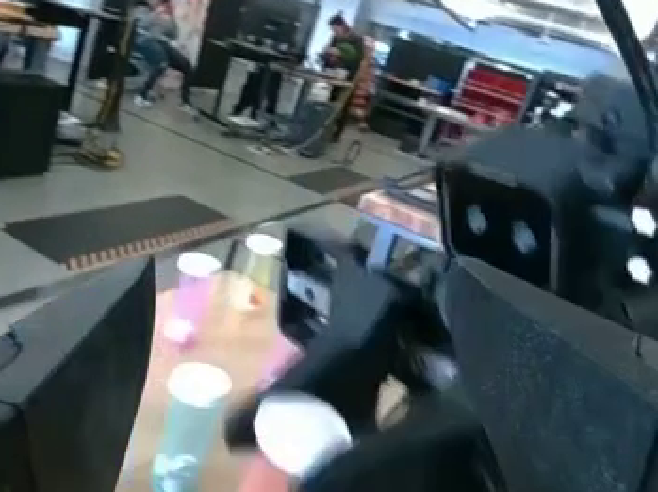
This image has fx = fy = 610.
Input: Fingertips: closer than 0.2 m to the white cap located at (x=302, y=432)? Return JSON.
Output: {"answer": true}
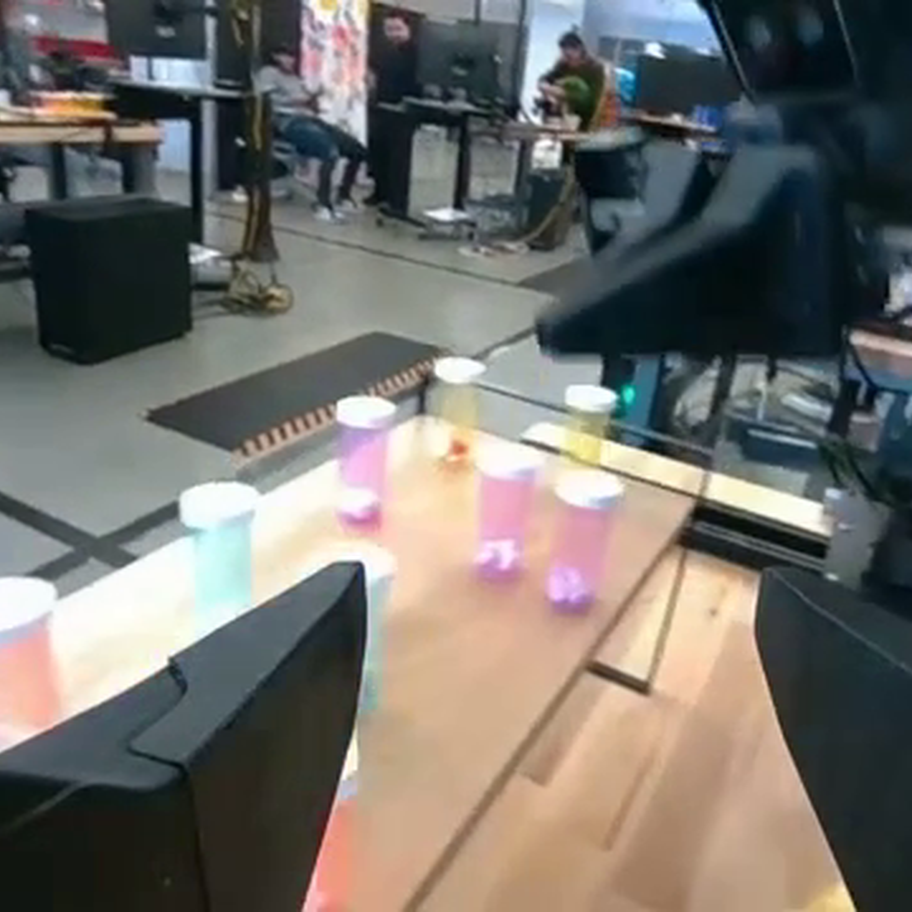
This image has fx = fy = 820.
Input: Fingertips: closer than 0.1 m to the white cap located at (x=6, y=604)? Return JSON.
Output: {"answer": false}
